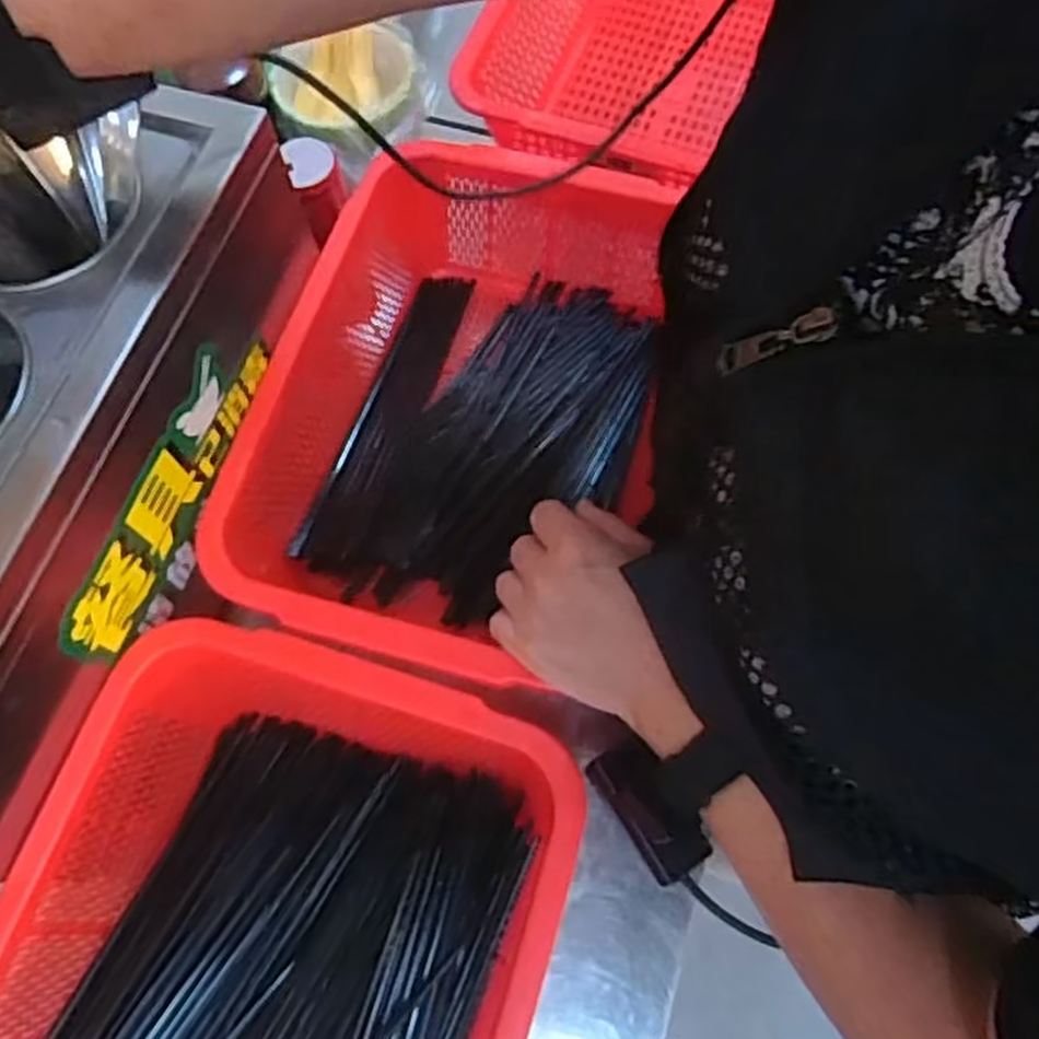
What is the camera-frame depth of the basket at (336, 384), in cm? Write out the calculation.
Edge pixels: (519, 151), (356, 651)
Actual span across the view ≈ 34.6 cm
Span in pixels = √((519 − 356)² + (651 − 151)²) = 526 px
Focal length ≈ 870 px
Distance from the camera = focal length × actual span / span in pixels = 870 × 34.6 / 526 = 57.2 cm
